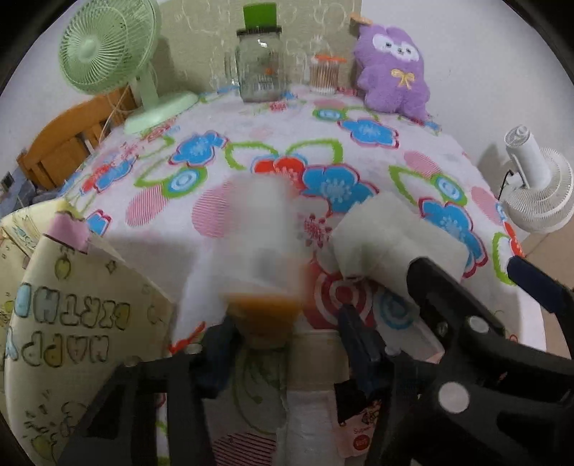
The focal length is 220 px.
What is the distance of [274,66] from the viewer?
259 millimetres

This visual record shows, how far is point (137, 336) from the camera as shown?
0.084 metres

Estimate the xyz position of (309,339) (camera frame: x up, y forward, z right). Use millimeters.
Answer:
(-48, 112, 11)

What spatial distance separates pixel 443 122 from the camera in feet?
1.274

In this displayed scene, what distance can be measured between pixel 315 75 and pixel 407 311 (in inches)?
16.00

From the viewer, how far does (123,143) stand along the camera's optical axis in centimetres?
27.8

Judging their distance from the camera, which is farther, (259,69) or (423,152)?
(259,69)

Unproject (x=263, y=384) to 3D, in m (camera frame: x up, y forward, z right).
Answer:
(-0.072, 0.102, -0.014)

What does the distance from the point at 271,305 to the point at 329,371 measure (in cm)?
5.5

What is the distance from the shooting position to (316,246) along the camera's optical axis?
149 millimetres

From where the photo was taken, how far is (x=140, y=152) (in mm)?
245

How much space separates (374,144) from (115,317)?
28.0 centimetres

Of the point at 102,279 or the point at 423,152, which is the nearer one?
the point at 102,279

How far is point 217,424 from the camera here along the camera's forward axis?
0.088 metres

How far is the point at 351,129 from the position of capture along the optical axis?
0.806 ft

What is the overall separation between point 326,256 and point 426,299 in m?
0.084

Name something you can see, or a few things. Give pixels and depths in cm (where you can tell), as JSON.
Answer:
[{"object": "desk", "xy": [448, 150], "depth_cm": 23.7}, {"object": "blurred soft pack", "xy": [263, 251]}, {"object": "gift bag", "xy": [71, 322]}]
